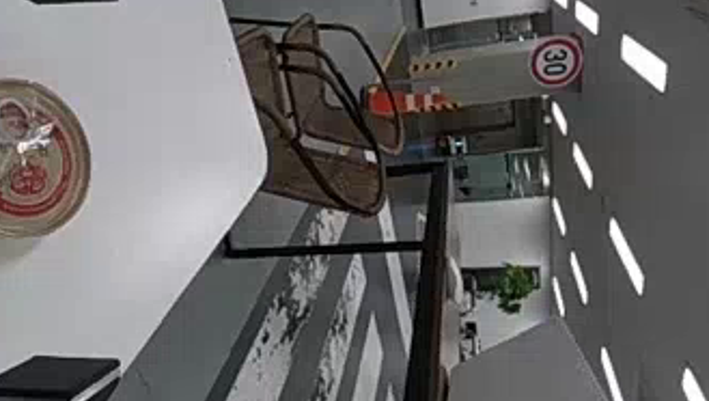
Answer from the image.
**Question:** Is distance camera to the point at (104, 348) smaller than 20 centimetres? Write 1 for yes and 0 for no.
**Answer:** 0

**Question:** The point at (332, 108) vs the point at (507, 175): is the first one farther from the camera? Write 1 for yes and 0 for no.
**Answer:** 0

**Question:** Determine the distance from the point at (673, 173) to the point at (242, 240). A rough figure will do.
**Answer:** 393 centimetres

**Question:** Between the point at (371, 274) and the point at (242, 240), what's closest to the camera?
**Answer:** the point at (242, 240)

**Question:** Is the camera closer to the point at (638, 322) than to the point at (673, 173)? Write 1 for yes and 0 for no.
**Answer:** 0

**Question:** In the actual world, the point at (638, 322) is how far from the point at (332, 108)? A rough figure will do.
**Answer:** 510 centimetres

